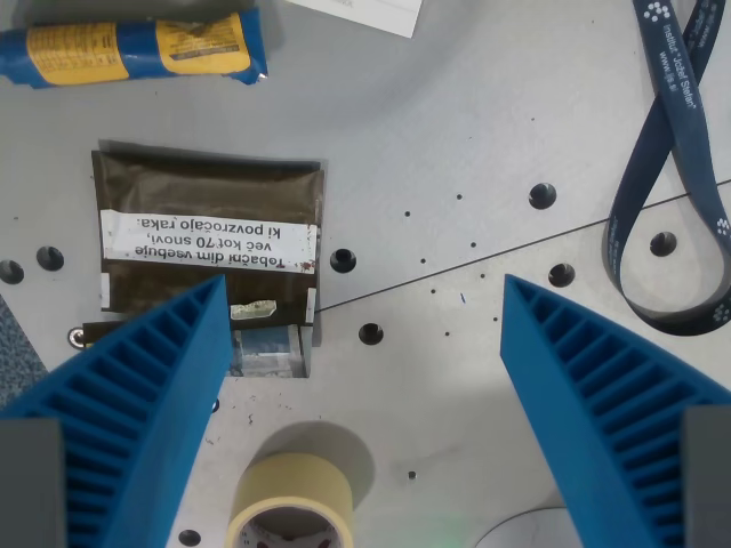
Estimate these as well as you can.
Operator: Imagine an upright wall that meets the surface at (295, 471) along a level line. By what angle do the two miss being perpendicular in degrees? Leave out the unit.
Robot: 89
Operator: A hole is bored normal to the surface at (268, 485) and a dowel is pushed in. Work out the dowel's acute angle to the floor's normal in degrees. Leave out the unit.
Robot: 90
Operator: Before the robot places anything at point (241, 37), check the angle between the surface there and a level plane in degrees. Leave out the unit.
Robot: 32
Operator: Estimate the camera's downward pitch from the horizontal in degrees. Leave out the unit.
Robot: 67
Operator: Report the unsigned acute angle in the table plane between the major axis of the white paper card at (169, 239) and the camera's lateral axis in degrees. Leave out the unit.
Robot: 5
